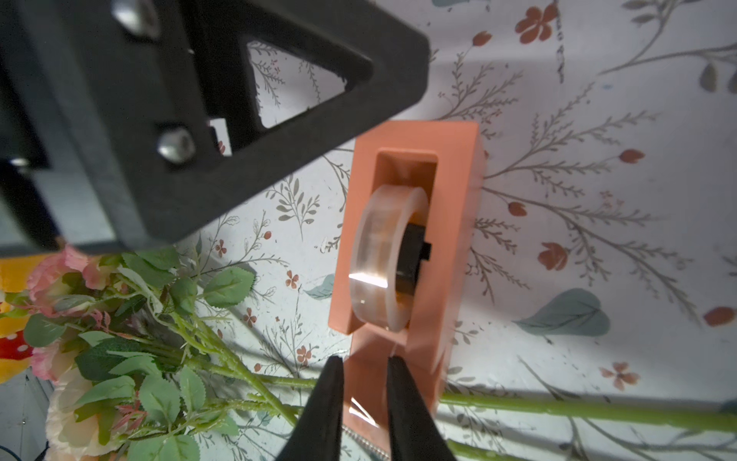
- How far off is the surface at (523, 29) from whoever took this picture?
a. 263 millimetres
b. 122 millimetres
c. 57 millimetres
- b
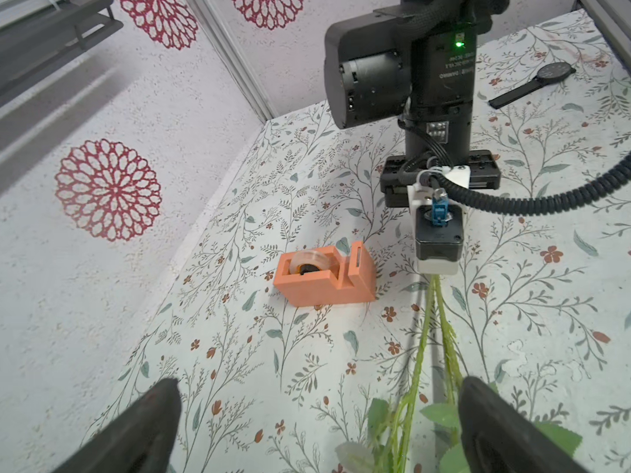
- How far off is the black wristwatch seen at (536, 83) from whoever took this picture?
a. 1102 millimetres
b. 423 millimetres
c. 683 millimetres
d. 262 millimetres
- b
